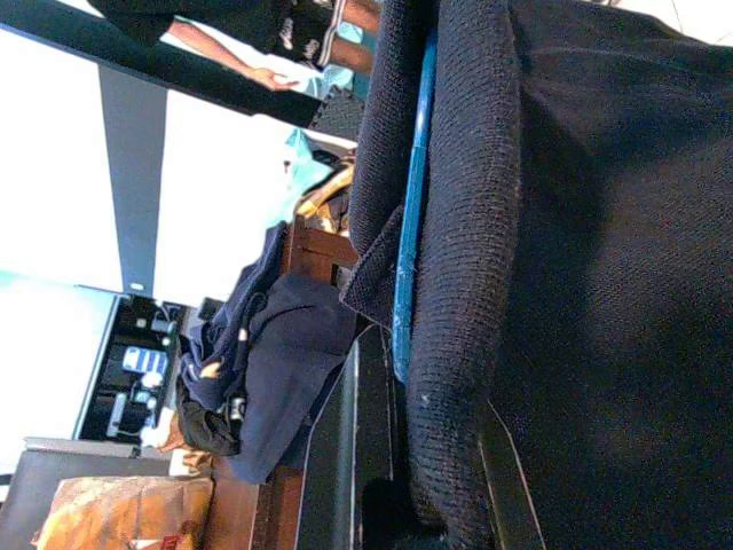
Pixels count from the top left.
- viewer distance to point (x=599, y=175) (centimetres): 12.7
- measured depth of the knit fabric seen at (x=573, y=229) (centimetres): 11.8
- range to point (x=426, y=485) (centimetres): 6.1
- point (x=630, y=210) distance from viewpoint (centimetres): 12.0
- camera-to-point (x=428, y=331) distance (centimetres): 6.5
